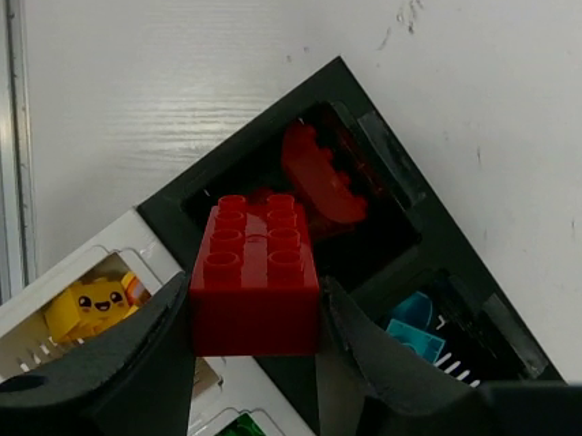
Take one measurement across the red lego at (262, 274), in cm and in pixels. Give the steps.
Real size: about 3.1 cm
Edge pixels: (192, 276), (315, 274)
Size in pixels = sqrt((315 - 192)^2 + (276 - 274)^2) = 123 px
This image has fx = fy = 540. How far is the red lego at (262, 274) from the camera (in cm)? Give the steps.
Distance = focal length * real size / size in pixels = 540 * 3.1 / 123 = 13.6 cm
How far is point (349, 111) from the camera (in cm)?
22.4
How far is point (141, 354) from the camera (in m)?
0.088
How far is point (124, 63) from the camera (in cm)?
34.1
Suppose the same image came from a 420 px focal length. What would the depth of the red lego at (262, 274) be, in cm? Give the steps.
Distance = focal length * real size / size in pixels = 420 * 3.1 / 123 = 10.6 cm
